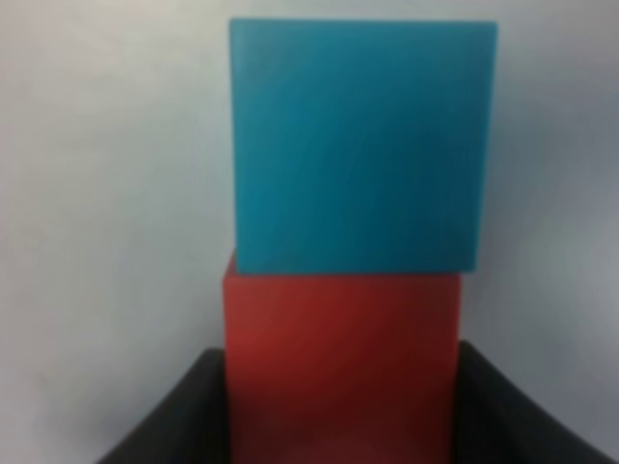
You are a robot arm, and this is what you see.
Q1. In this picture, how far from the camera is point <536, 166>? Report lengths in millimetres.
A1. 131 millimetres

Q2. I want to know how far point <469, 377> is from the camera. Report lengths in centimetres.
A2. 11 centimetres

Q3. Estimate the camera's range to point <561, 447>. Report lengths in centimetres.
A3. 9 centimetres

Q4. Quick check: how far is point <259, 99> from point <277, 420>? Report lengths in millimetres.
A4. 59 millimetres

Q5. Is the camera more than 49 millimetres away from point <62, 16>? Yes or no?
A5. yes

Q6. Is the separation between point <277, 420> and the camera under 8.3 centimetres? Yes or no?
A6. no

